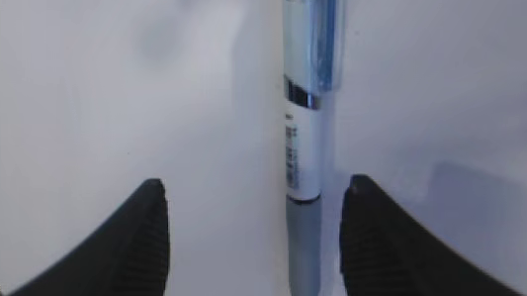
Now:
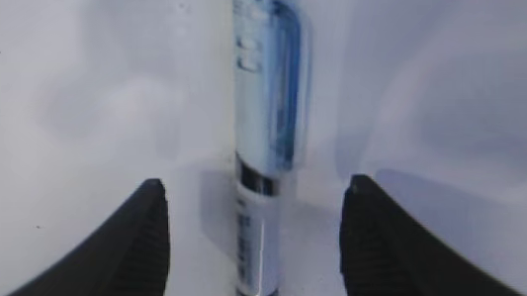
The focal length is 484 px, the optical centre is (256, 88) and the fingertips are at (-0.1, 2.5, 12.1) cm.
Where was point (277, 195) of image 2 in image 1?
[319, 109]
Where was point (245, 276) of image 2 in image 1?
[293, 181]
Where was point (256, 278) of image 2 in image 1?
[302, 183]
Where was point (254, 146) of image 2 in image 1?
[299, 66]
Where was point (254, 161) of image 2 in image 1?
[299, 80]
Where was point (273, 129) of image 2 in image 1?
[314, 53]
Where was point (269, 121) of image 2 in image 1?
[311, 46]
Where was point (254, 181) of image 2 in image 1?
[299, 97]
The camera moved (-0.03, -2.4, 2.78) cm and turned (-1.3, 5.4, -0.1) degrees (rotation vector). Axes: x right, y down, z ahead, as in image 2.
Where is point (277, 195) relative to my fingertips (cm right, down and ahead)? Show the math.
Match in image 1: (319, 109)
Lens distortion: small
Corrected for the turn = (319, 109) rotated by (1.3, -5.4, 0.1) degrees = (273, 98)
Parallax in y = 98 - 195 = -97 px
Pixels from centre = 98 - 88 = 10 px
Depth = (focal length * move down - pixels from centre * move ahead) / parallax = (484 * (-2.4) - 10 * 2.78) / (-97) = (-1161.6 - 27.8) / (-97) = -1189.4 / (-97) = 12.3 cm
Right of the camera = (x - centre x) * depth / focal length = (277 - 256) * 12.3 / 484 = 0.5 cm
Down from the camera = (y - centre y) * depth / focal length = (195 - 88) * 12.3 / 484 = 2.7 cm
From the fingertips = (right, down, depth) - fingertips = (0.5, 2.7, 12.3) - (-0.1, 2.5, 12.1) = (0.6, 0.2, 0.2) cm
Would the fingertips close on that exact spot? yes
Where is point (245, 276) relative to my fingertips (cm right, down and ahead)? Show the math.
Match in image 1: (293, 181)
Lens distortion: small
Corrected for the turn = (293, 181) rotated by (1.3, -5.4, 0.1) degrees = (247, 169)
Parallax in y = 169 - 276 = -107 px
Pixels from centre = 169 - 88 = 81 px
Depth = (focal length * move down - pixels from centre * move ahead) / parallax = (484 * (-2.4) - 81 * 2.78) / (-107) = (-1161.6 - 225.18) / (-107) = -1386.78 / (-107) = 13.0 cm
Right of the camera = (x - centre x) * depth / focal length = (245 - 256) * 13.0 / 484 = -0.3 cm
Down from the camera = (y - centre y) * depth / focal length = (276 - 88) * 13.0 / 484 = 5.0 cm
From the fingertips = (right, down, depth) - fingertips = (-0.3, 5.0, 13.0) - (-0.1, 2.5, 12.1) = (-0.2, 2.5, 0.9) cm
Would the fingertips close on that exact spot? no
